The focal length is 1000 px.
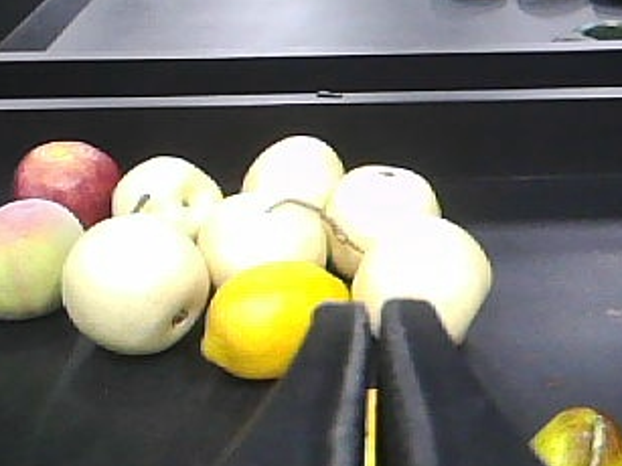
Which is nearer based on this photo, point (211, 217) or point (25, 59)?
point (211, 217)

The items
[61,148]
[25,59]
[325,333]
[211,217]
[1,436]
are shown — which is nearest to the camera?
[325,333]

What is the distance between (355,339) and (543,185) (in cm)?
74.0

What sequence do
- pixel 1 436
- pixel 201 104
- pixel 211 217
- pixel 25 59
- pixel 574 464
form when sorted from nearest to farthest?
pixel 574 464 < pixel 1 436 < pixel 211 217 < pixel 201 104 < pixel 25 59

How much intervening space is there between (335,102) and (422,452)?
0.737 metres

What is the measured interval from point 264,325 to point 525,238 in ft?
0.839

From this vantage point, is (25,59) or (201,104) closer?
(201,104)

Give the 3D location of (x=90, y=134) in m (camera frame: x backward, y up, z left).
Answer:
(-0.828, 0.081, 0.180)

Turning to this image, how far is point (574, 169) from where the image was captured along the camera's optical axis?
0.833m

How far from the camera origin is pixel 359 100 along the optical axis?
814 mm

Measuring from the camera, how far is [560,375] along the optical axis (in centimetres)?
59.5

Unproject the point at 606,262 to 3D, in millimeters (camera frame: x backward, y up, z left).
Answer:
(-707, -21, -208)

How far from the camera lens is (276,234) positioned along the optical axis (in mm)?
635

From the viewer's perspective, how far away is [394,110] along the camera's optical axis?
81.2 cm

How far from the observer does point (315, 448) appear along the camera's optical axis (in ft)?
0.281

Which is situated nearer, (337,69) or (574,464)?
(574,464)

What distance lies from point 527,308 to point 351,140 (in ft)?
0.773

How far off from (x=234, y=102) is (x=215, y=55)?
10.6 centimetres

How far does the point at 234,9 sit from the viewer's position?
1.303m

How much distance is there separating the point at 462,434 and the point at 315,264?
1.724ft

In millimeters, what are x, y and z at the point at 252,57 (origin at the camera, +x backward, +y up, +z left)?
(-903, 159, 54)

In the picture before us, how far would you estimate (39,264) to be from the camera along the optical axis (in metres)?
0.649

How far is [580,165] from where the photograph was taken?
83.1cm
